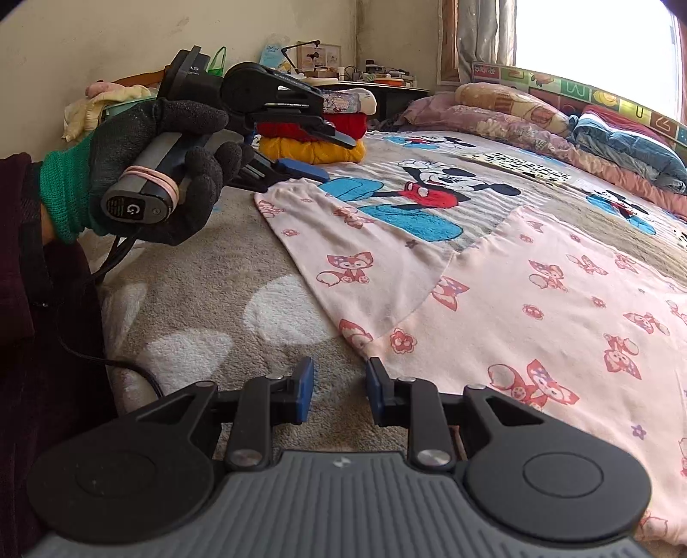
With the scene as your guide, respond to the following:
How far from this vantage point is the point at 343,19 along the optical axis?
1.699 metres

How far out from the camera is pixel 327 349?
6.91 inches

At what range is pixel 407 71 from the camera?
173.5 centimetres

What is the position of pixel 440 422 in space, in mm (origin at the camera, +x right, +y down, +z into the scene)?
(25, 32, 70)

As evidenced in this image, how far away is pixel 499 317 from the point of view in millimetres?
189

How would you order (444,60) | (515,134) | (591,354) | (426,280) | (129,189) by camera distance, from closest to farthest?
(129,189)
(591,354)
(426,280)
(515,134)
(444,60)

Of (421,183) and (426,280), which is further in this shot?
(421,183)

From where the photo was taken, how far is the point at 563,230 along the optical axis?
0.325m

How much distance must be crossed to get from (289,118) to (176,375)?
20.1 cm

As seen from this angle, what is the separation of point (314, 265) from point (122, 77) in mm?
1689

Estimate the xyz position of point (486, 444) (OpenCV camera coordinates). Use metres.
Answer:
(0.034, 0.035, 0.061)

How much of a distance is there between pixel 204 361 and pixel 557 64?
193.1 cm

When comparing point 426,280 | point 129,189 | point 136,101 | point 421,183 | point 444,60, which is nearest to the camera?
point 129,189

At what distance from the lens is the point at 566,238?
1.004 ft

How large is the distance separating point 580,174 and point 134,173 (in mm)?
1147

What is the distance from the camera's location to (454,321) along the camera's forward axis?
18.7 centimetres

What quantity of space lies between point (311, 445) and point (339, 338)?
69 mm

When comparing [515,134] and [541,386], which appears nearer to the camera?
[541,386]

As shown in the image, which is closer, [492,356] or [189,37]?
[492,356]

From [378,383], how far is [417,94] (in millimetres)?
2177

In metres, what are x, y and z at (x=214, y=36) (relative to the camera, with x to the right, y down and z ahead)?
(-0.684, -1.391, 1.244)

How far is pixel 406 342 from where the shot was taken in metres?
0.174

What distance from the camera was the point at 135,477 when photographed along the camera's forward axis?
0.143ft
